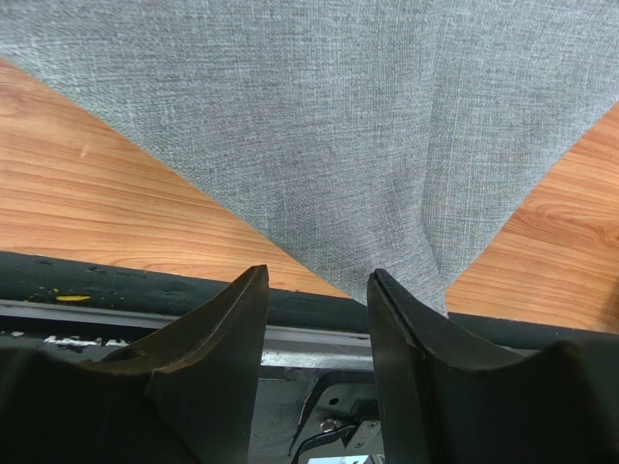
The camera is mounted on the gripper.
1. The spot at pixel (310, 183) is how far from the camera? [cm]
14.6 cm, roughly.
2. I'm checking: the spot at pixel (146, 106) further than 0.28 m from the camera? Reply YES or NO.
NO.
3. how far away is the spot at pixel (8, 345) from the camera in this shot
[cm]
Roughly 17.0 cm.
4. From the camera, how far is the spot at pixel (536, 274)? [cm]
Depth: 24.9 cm.
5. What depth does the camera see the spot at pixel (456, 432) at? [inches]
I'd say 2.2 in.
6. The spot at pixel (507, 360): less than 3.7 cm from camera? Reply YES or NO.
NO.
